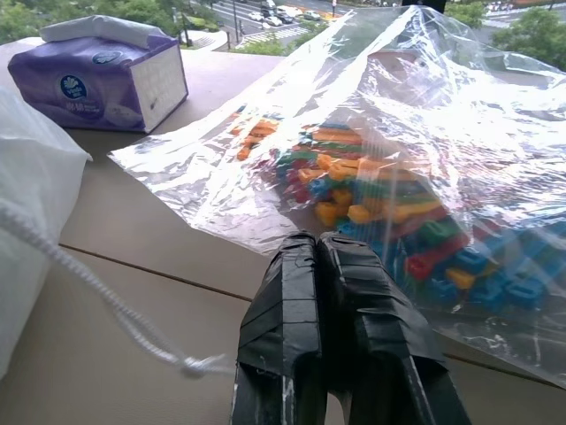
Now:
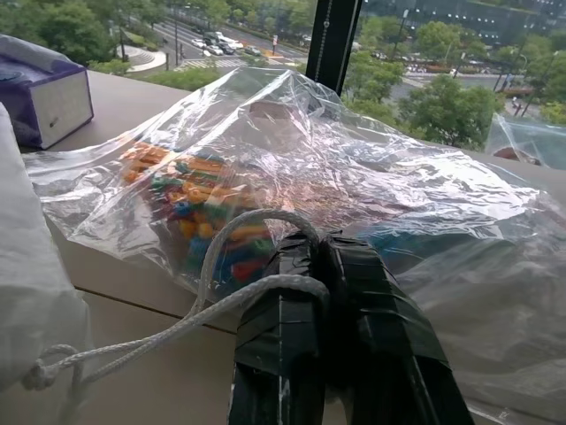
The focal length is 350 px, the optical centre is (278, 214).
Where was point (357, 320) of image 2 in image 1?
on the gripper
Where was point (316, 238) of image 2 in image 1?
on the gripper
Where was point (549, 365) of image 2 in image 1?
out of view
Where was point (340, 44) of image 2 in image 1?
out of view
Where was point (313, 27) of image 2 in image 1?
out of view
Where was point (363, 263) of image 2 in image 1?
on the gripper
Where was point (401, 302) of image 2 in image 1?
on the gripper
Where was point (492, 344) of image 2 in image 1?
out of view
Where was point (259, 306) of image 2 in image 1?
on the gripper
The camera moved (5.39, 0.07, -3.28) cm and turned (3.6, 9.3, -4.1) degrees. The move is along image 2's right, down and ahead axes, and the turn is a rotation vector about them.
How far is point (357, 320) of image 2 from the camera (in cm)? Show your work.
In image 1: it moves with the camera, so can't triangulate
Estimated depth ~ 6.0 cm
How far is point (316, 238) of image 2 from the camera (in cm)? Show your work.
In image 1: it moves with the camera, so can't triangulate
Estimated depth ~ 8.8 cm
